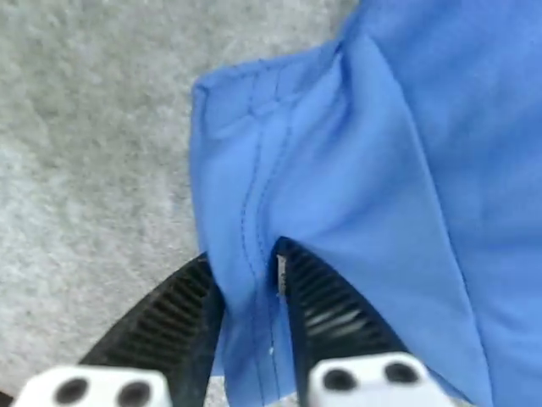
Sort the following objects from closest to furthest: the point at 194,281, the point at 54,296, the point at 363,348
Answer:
the point at 363,348 < the point at 194,281 < the point at 54,296

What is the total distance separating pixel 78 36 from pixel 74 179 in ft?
0.126

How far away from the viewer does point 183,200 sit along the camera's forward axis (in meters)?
0.107

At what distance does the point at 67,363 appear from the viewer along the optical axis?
15.2 centimetres

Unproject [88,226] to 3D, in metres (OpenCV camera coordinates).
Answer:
(-0.053, 0.008, 0.115)

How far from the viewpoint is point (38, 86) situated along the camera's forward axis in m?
0.094

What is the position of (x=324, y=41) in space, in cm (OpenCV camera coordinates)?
(1.3, -3.5, 8.5)

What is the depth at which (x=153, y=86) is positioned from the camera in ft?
0.301

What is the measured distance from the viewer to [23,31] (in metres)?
0.087

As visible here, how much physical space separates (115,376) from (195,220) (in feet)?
0.152

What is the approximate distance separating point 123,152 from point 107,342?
0.153ft

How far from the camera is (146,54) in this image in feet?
0.289

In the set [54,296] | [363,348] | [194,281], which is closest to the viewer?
[363,348]

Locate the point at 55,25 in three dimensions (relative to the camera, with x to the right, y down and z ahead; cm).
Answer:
(-4.7, -3.9, 8.6)

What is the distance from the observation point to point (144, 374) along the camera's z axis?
0.246ft

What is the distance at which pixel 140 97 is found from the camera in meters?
0.093

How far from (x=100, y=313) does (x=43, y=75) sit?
0.268 feet

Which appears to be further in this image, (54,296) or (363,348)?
(54,296)

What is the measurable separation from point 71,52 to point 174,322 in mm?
67

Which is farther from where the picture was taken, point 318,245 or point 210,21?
point 318,245

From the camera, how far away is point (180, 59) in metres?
0.088

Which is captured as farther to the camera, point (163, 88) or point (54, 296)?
point (54, 296)

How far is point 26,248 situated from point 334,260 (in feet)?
0.317
